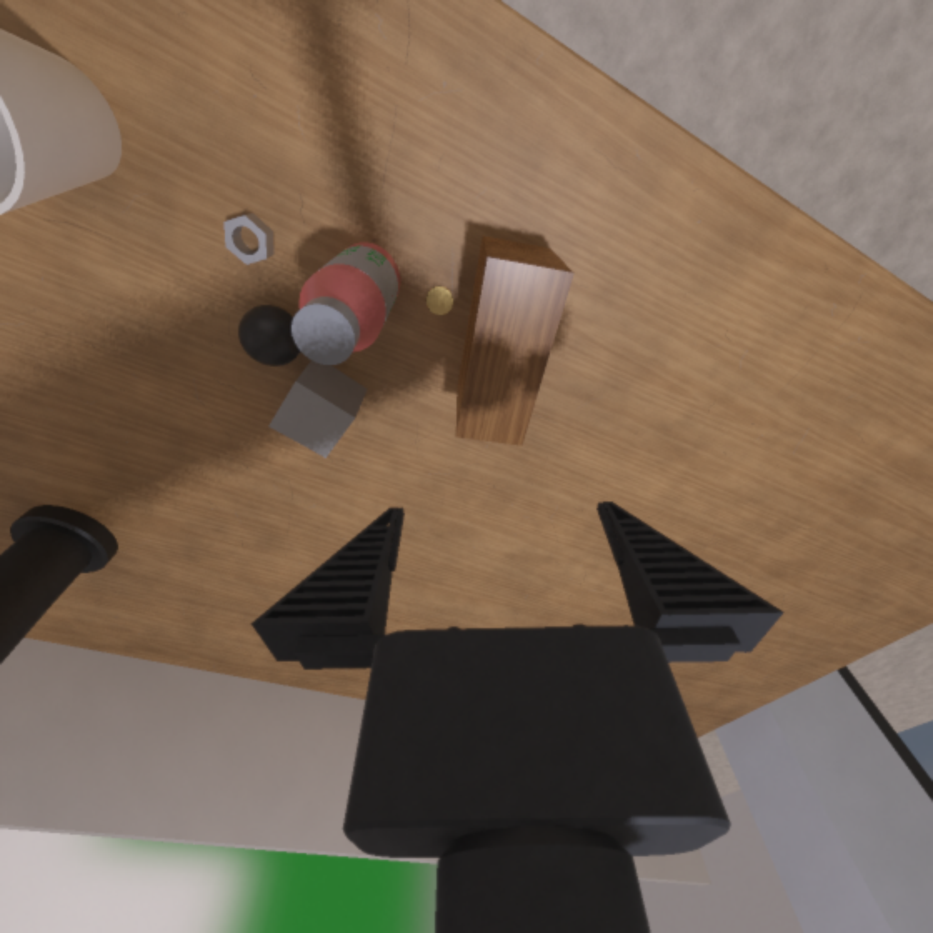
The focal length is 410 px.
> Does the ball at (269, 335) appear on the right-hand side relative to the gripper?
No
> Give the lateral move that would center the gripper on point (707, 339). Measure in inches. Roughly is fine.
Right 7 in
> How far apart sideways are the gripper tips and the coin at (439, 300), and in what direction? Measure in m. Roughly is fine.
Left 0.03 m
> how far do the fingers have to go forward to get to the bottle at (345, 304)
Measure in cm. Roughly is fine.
9 cm
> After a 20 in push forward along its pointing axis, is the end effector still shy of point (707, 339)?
No
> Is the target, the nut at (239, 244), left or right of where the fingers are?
Left
